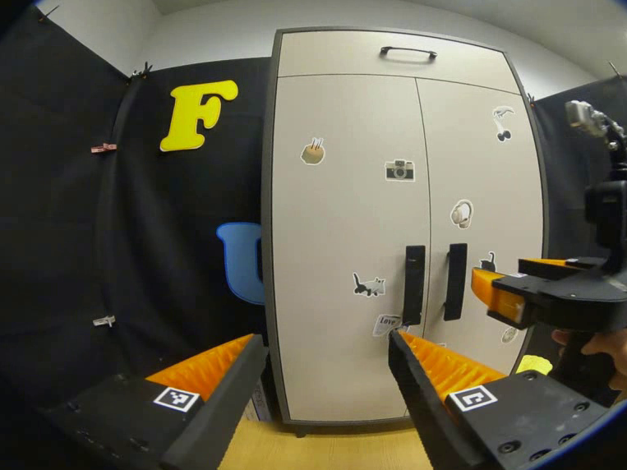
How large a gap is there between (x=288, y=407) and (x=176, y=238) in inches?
26.38

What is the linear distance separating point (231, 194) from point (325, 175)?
50.2 cm

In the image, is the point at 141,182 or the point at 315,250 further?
the point at 141,182

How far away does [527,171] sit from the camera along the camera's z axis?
0.377 metres

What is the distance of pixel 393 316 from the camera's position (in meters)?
0.414

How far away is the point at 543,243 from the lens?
0.386m

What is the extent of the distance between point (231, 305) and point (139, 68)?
118.2 centimetres

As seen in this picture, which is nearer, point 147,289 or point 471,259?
point 471,259

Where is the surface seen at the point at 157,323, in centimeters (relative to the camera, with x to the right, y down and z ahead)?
(-58.4, 38.7, 81.1)

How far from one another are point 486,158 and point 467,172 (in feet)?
0.182

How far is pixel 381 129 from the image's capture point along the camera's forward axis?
39.3cm

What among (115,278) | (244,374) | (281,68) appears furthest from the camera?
(115,278)

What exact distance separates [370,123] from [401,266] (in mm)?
274

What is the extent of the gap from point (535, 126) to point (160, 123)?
1.132 metres

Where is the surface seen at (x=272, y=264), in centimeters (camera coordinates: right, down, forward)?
(-6.6, 5.5, 41.8)

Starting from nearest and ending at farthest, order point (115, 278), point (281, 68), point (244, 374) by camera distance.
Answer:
point (244, 374) < point (281, 68) < point (115, 278)

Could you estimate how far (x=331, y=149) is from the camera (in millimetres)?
399

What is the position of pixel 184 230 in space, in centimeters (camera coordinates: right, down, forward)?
(-43.3, -1.0, 80.9)

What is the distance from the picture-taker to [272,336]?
430 millimetres

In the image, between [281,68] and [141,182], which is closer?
[281,68]

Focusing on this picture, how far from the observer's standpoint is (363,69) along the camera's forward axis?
1.269 ft

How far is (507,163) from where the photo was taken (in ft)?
1.248

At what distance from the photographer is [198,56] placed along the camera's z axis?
78.1 centimetres
